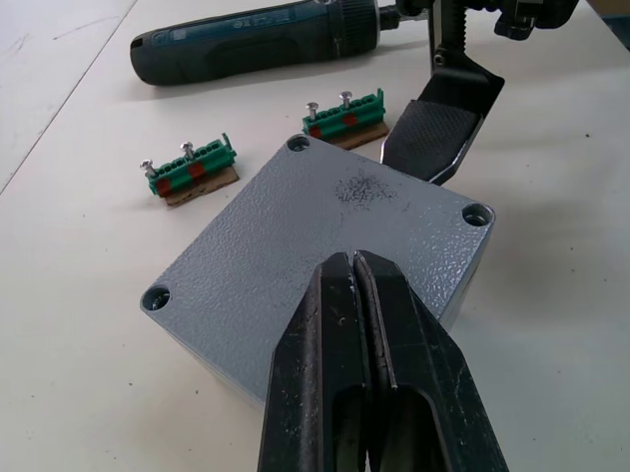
- For this image, determine the depth of the grey lid at pixel (323,236). (Unit: cm) Write numbers in words.
- Twelve centimetres.
- Say whether the spot at pixel (368,18) sits closer to the lens than the spot at pixel (449,62) does. Return a boolean.
- False
- What's the z-distance of the spot at pixel (39,428) from the camera, in cm? Write numbers in words.
- Fifteen centimetres.
- depth from camera for the spot at pixel (231,15)
(Unit: cm) Write numbers in words.
- Twenty-seven centimetres.
- The spot at pixel (430,14) vs the spot at pixel (188,221): is the first one farther from the camera? Return a boolean.
- False
